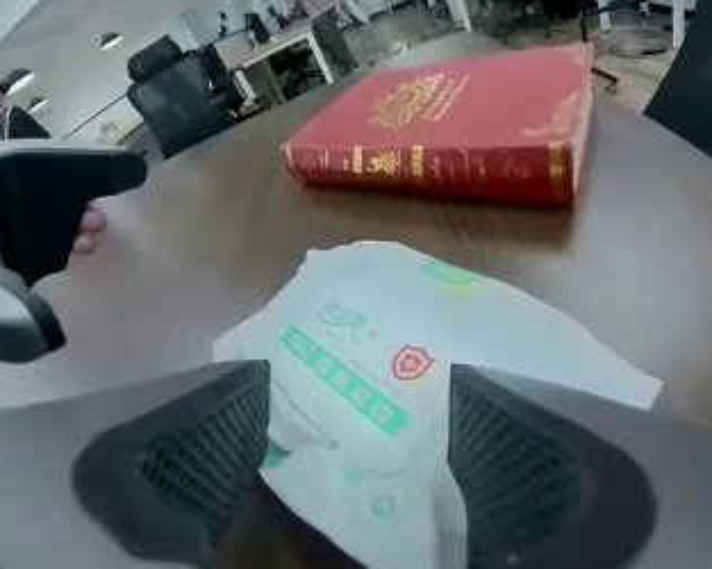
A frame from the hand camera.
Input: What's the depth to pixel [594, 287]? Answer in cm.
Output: The camera is 16.2 centimetres from pixel [594, 287].
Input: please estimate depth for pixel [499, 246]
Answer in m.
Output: That's 0.207 metres.
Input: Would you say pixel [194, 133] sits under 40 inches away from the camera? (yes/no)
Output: no
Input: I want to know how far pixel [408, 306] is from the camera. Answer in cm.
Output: Close to 16.2 centimetres.
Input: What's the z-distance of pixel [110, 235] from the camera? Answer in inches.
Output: Its depth is about 21.4 inches.
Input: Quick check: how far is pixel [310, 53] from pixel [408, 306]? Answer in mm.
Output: Roughly 4439 millimetres in a straight line.
